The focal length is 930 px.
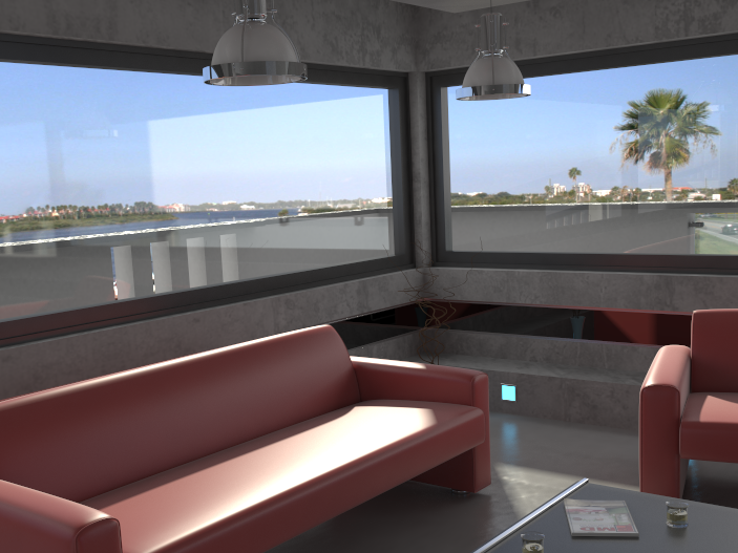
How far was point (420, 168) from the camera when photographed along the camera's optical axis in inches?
284

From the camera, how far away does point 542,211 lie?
6.85m

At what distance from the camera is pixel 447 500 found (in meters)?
4.86

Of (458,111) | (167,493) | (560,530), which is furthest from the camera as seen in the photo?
(458,111)

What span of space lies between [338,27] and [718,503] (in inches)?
151

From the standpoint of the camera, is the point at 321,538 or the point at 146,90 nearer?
the point at 321,538

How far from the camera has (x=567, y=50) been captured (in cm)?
640

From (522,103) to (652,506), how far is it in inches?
156

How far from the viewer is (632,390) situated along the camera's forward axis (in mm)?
5974

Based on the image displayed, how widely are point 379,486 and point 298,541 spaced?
2.10ft

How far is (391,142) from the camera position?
7.15 m

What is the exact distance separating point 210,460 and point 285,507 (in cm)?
69

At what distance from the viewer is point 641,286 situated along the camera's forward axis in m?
6.26

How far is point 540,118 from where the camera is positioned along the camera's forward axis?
6777 mm

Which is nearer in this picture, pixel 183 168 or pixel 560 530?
pixel 560 530

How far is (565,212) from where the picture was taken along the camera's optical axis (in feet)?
22.1

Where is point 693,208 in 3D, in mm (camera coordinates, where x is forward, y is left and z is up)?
(6195, -2129, 446)

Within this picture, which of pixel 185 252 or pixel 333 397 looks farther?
pixel 185 252

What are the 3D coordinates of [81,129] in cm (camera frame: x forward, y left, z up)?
(491, 152, 77)

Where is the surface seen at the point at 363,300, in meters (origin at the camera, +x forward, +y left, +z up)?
(6.69, 0.04, -0.17)

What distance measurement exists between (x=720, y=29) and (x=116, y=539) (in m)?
4.73

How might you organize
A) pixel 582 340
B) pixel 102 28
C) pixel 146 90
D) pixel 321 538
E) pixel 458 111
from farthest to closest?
pixel 458 111 > pixel 582 340 > pixel 146 90 > pixel 102 28 > pixel 321 538

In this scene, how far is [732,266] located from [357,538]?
3.18 m
